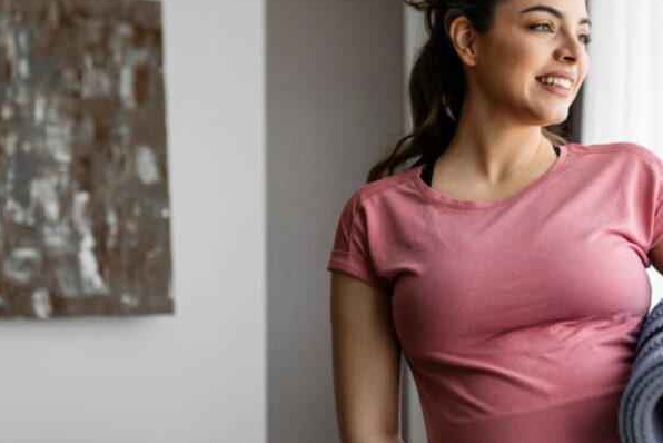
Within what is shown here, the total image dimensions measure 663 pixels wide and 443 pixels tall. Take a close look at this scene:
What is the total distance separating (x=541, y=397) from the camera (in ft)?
3.27

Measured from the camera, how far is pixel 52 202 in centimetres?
289

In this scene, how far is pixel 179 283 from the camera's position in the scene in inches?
122

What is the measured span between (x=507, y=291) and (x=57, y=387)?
2.18 m

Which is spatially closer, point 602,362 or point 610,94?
point 602,362

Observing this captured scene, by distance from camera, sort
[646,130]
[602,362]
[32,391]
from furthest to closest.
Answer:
[32,391] > [646,130] > [602,362]

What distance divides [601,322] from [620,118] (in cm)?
164

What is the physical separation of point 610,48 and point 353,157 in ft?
3.39

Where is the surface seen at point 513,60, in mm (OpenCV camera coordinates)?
(200, -177, 1102)

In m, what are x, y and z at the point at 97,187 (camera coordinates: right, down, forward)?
(-0.66, -0.09, 2.94)

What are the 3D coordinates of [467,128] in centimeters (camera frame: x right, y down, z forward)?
(16, -11, 119)

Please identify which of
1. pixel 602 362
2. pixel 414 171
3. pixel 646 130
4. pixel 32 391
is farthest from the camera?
pixel 32 391

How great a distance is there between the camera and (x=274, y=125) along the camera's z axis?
10.7ft

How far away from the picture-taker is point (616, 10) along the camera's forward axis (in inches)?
101

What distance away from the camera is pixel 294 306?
3.25 meters

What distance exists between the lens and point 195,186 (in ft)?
10.2

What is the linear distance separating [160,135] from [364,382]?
6.56 feet

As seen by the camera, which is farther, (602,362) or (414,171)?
(414,171)

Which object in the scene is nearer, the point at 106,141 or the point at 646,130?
the point at 646,130

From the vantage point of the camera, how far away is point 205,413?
3.10m

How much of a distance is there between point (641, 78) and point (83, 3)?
158 cm

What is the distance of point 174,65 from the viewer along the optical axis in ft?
10.2

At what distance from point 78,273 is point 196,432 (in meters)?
0.61
